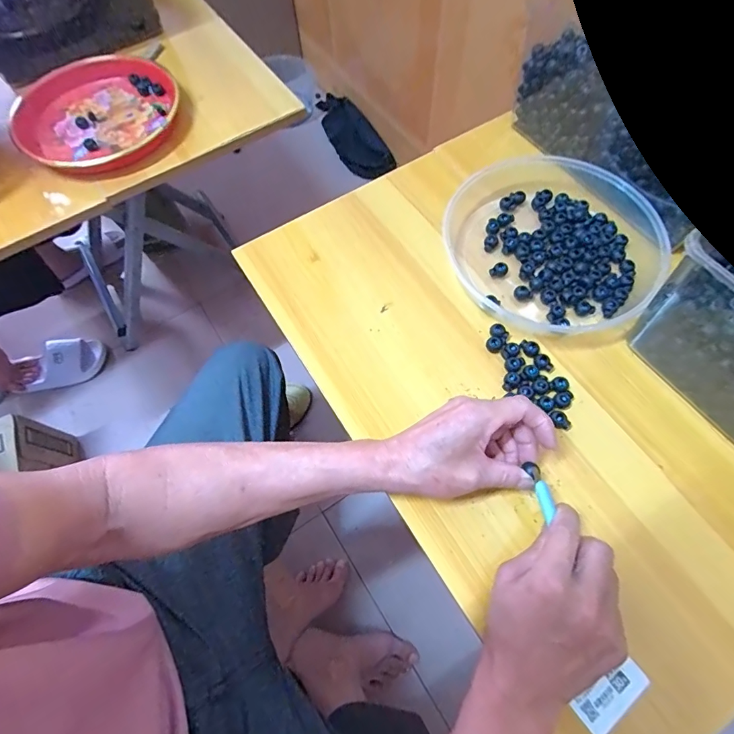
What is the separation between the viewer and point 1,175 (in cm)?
56.6

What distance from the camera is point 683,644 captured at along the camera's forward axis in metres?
0.326

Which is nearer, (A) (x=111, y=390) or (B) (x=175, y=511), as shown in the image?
(B) (x=175, y=511)

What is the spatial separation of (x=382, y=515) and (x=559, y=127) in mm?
697

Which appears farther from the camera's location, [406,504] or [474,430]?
[406,504]

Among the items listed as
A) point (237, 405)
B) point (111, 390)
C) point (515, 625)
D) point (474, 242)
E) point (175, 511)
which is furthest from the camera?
point (111, 390)

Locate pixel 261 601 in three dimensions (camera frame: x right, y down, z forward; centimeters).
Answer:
(-12.3, 27.2, 48.8)

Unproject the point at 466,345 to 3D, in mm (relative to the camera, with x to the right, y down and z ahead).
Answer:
(104, -23, 437)

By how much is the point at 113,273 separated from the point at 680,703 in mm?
1347

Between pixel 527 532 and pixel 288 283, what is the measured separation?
349 mm

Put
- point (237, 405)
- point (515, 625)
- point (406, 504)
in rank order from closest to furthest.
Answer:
point (515, 625)
point (406, 504)
point (237, 405)

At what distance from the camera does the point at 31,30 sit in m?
0.626

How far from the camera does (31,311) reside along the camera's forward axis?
3.281ft

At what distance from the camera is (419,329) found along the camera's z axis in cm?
45.2

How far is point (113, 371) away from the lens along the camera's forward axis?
1007 mm

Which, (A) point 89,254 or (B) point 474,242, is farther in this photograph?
(A) point 89,254

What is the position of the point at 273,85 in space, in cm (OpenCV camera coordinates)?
(-15.5, -46.9, 70.1)

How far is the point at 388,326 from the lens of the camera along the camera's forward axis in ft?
1.486

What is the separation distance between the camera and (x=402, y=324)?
1.490ft

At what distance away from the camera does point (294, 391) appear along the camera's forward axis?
3.061 feet

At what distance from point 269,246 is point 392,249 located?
146mm

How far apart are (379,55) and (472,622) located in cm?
140.7

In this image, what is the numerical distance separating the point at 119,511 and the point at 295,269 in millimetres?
296
